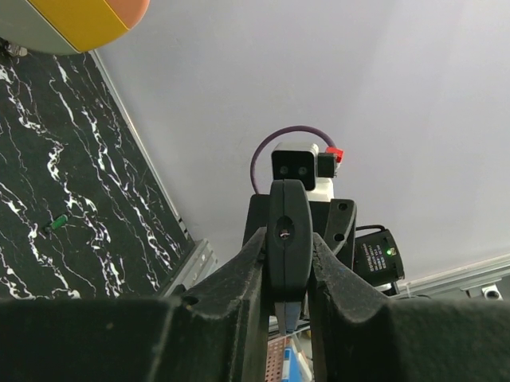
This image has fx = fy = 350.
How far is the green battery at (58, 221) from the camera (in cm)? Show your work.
Physical span ~ 3.8 cm
Opposite edges: (45, 233), (68, 214)
Span in pixels = sqrt((68 - 45)**2 + (233 - 214)**2) = 30 px
Distance = focal length * physical span / span in pixels = 350 * 3.8 / 30 = 44.3 cm
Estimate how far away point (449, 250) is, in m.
0.855
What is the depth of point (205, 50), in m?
0.717
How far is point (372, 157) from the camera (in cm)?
77.5
